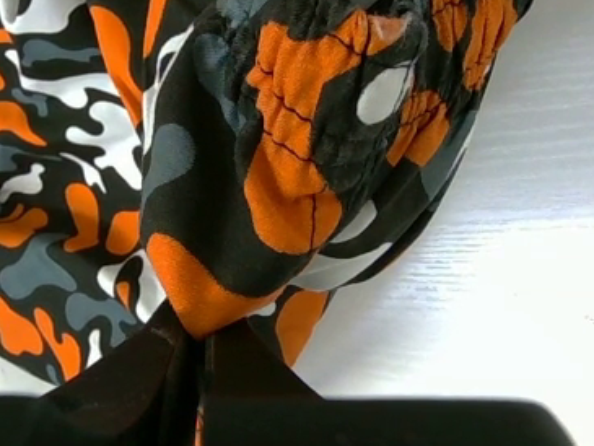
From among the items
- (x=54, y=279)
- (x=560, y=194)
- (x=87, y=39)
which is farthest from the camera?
(x=54, y=279)

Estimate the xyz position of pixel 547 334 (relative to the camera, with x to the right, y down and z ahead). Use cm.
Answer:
(8.1, 3.6, 21.8)

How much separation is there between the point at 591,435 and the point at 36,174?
0.266 metres

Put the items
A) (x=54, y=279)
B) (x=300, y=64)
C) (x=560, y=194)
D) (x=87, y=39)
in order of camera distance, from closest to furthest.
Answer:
1. (x=300, y=64)
2. (x=560, y=194)
3. (x=87, y=39)
4. (x=54, y=279)

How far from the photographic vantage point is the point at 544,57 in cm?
18.4

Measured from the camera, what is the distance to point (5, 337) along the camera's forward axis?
0.324 meters

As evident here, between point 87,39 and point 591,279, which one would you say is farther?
point 87,39

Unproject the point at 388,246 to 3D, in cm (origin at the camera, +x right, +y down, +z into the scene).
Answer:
(2.0, 0.5, 14.6)

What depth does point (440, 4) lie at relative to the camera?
0.116 m

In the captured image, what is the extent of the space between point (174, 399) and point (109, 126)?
0.715 feet

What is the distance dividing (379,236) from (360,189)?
0.025m

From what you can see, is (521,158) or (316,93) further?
(521,158)

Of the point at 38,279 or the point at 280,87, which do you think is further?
the point at 38,279

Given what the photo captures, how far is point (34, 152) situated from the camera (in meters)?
0.301

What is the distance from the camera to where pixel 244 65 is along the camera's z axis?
0.342ft

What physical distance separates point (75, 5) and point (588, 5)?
6.81 inches

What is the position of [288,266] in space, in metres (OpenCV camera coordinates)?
(-0.002, 0.007, 0.109)

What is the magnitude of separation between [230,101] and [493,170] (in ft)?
0.401

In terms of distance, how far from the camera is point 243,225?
10.8 centimetres

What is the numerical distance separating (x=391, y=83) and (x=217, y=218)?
37 millimetres

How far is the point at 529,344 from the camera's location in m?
0.224

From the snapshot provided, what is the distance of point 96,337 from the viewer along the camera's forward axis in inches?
11.47

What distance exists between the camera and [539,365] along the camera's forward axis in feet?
0.739
